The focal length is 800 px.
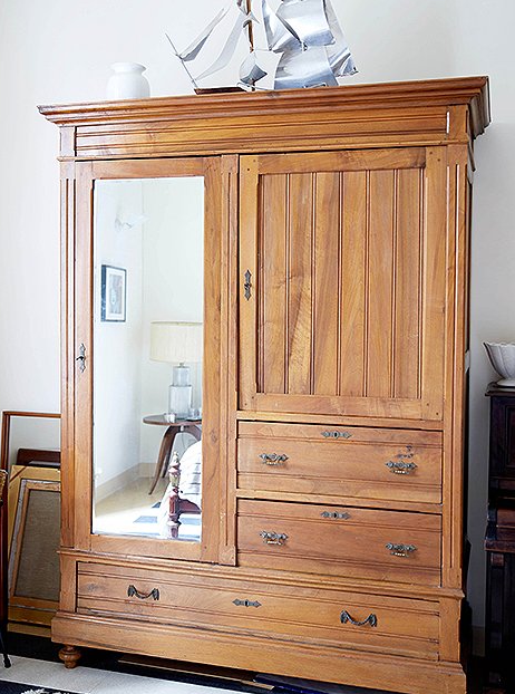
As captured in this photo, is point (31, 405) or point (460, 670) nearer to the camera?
point (460, 670)

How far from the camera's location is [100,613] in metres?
2.90

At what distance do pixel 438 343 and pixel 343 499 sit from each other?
0.60m

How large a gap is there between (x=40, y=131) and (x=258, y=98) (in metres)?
1.37

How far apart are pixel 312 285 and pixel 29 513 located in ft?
5.65

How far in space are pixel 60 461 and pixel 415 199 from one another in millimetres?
1723

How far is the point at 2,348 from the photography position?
12.0ft

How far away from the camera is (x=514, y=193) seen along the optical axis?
296cm

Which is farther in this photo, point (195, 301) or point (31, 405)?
point (31, 405)

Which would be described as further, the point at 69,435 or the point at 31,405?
the point at 31,405

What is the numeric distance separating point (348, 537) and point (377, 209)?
1.07 meters

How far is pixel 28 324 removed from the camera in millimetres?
3604

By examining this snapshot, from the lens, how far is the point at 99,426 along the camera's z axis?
9.52ft

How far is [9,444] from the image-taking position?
11.9ft

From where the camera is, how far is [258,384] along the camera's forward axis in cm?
271

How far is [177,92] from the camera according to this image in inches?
131

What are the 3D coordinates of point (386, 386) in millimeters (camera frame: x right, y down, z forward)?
(415, 127, 2573)

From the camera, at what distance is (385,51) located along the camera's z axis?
3077mm

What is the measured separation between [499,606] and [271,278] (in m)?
1.30

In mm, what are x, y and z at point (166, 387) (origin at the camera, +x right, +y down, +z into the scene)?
(-319, 143, 2795)

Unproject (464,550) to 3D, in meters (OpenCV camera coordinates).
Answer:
(0.68, 0.67, 2.65)
